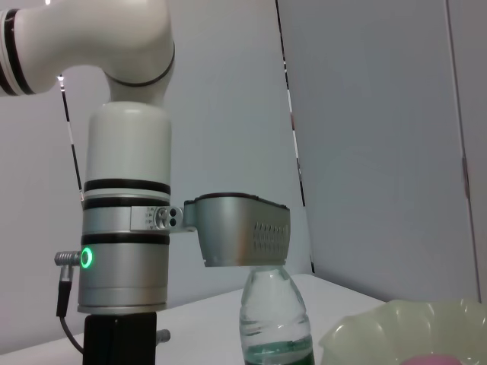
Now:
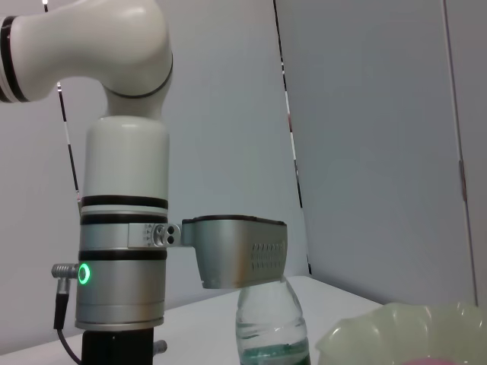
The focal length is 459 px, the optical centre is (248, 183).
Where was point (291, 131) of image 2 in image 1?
[293, 129]
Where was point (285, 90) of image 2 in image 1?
[287, 88]
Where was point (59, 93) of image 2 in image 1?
[62, 93]
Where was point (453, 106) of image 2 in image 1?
[455, 103]
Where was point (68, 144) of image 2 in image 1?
[71, 144]
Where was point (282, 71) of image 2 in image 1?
[284, 69]
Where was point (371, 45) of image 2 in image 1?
[373, 42]
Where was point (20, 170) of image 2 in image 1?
[23, 169]
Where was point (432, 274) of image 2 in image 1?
[435, 271]
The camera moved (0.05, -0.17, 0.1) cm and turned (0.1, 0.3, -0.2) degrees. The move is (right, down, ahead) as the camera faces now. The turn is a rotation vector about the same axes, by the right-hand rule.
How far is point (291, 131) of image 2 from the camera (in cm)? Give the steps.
Match in image 1: (293, 129)
Lens distortion: small
Corrected for the turn = (293, 129) rotated by (-0.1, -0.3, 0.2) degrees = (291, 130)
Shift in y = 130 − 131 = -1 px, too small to triangulate
Estimated depth ≈ 89.5 cm
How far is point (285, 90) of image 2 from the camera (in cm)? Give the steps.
Match in image 1: (287, 88)
Lens distortion: small
Corrected for the turn = (287, 88) rotated by (-0.1, -0.3, 0.2) degrees = (285, 89)
Shift in y = 89 − 90 = -1 px, too small to triangulate
Estimated depth ≈ 88.7 cm
